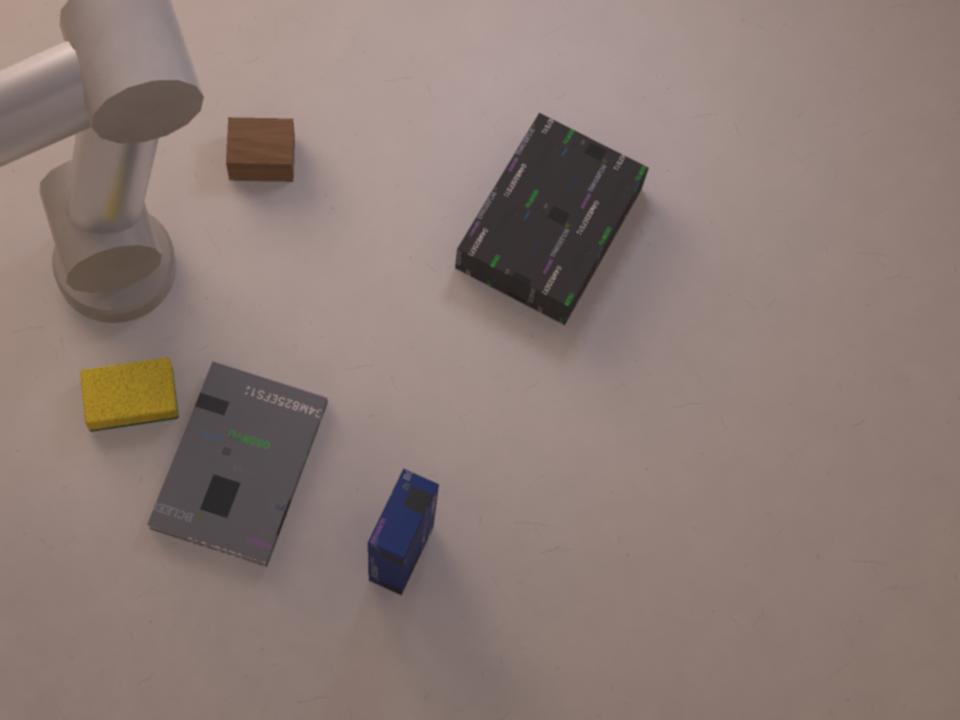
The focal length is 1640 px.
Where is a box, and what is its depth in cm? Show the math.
Pixel: (551, 218)
Endpoints: (507, 294), (593, 140)
Apparent span = sqrt((593 - 507)^2 + (294 - 140)^2) = 176 px
Physical span ≈ 21.8 cm
Distance = focal length * physical span / apparent span = 1640 * 21.8 / 176 = 203.1 cm
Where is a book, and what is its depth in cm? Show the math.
Pixel: (238, 464)
Endpoints: (206, 547), (268, 379)
Apparent span = sqrt((268 - 206)^2 + (547 - 379)^2) = 179 px
Physical span ≈ 20.8 cm
Distance = focal length * physical span / apparent span = 1640 * 20.8 / 179 = 190.6 cm
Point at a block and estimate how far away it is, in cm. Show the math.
Pixel: (260, 149)
Endpoints: (226, 148), (294, 150)
Apparent span = sqrt((294 - 226)^2 + (150 - 148)^2) = 68 px
Physical span ≈ 8.2 cm
Distance = focal length * physical span / apparent span = 1640 * 8.2 / 68 = 197.8 cm
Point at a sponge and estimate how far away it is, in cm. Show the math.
Pixel: (129, 394)
Endpoints: (83, 401), (174, 388)
Apparent span = sqrt((174 - 83)^2 + (401 - 388)^2) = 92 px
Physical span ≈ 10.4 cm
Distance = focal length * physical span / apparent span = 1640 * 10.4 / 92 = 185.4 cm
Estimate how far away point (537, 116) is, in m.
2.003
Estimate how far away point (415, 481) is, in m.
1.710
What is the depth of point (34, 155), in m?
2.011
